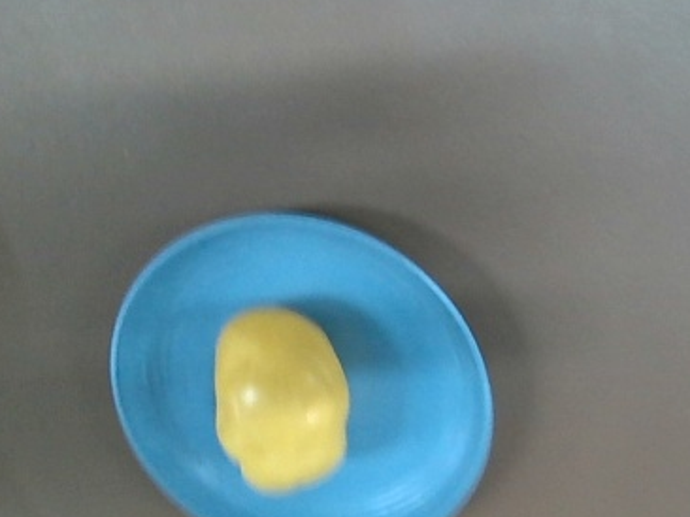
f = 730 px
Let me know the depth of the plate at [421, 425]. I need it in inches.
Approximately 15.5 inches
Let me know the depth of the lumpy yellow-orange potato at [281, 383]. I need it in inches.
Approximately 13.6 inches
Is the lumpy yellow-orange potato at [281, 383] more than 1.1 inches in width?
Yes
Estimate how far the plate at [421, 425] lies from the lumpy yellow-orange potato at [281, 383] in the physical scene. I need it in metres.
Approximately 0.083 metres
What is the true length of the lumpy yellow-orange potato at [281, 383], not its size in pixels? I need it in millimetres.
Approximately 94 millimetres
